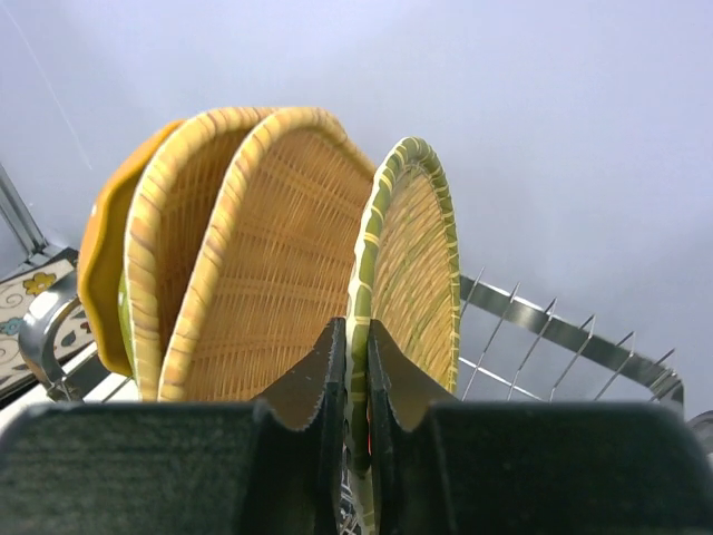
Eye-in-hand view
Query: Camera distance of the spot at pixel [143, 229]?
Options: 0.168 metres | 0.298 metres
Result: 0.168 metres
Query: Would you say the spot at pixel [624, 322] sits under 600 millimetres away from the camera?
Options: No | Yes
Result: Yes
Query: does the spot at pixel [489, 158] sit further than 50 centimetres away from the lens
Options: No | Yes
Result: No
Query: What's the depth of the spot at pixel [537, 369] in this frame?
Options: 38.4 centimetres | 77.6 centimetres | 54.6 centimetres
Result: 54.6 centimetres
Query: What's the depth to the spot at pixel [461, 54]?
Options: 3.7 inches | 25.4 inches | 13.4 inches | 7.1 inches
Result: 13.4 inches
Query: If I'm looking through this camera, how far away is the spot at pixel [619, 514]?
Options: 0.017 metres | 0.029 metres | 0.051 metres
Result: 0.029 metres
